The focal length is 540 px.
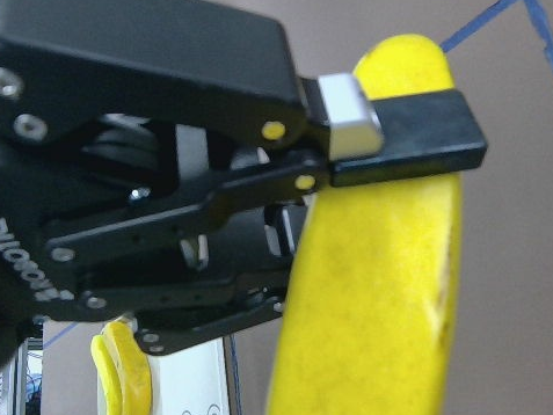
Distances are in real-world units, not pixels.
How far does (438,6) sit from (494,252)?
19.3 centimetres

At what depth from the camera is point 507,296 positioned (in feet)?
1.106

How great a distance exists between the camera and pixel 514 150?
0.346 metres

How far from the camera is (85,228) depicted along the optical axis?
128 millimetres

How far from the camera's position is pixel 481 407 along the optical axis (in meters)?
0.341

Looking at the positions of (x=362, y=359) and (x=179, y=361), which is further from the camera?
(x=179, y=361)

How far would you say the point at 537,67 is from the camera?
1.118ft

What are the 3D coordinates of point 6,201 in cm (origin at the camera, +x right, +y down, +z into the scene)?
(-6.2, -0.1, 12.2)

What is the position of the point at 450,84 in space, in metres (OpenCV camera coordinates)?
(0.046, -0.033, 0.144)

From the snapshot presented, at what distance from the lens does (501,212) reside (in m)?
0.348

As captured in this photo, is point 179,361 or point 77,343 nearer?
point 179,361

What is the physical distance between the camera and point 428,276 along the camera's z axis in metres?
0.128

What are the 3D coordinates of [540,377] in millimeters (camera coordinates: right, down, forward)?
(153, 99, 314)

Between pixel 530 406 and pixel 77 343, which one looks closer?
pixel 530 406

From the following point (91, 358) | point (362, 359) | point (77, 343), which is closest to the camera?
point (362, 359)

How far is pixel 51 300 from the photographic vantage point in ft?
0.500

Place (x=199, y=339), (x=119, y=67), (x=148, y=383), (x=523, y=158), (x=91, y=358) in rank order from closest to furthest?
1. (x=119, y=67)
2. (x=199, y=339)
3. (x=523, y=158)
4. (x=148, y=383)
5. (x=91, y=358)

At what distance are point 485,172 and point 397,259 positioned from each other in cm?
25.7

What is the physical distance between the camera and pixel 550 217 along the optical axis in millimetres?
322

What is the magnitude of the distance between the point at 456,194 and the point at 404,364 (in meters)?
0.043

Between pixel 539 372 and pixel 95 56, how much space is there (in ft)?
1.028

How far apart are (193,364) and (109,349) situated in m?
0.202

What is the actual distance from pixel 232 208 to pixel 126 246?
28mm
